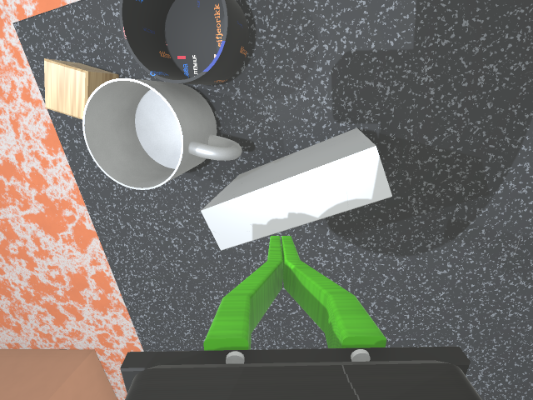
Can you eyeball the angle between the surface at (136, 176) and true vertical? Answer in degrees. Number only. 0
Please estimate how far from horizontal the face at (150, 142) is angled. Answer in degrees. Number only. 0
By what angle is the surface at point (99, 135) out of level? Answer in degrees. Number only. 90
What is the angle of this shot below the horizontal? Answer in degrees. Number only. 68
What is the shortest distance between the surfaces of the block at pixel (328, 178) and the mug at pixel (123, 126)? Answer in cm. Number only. 1.8
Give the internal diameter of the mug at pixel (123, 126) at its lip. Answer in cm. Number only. 7.5
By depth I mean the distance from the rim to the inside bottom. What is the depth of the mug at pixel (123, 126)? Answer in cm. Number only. 6.1
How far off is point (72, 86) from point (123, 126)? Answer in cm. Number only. 4.6
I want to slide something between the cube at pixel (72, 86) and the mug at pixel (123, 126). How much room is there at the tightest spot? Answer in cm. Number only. 2.2
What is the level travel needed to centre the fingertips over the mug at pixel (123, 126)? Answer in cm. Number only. 12.4
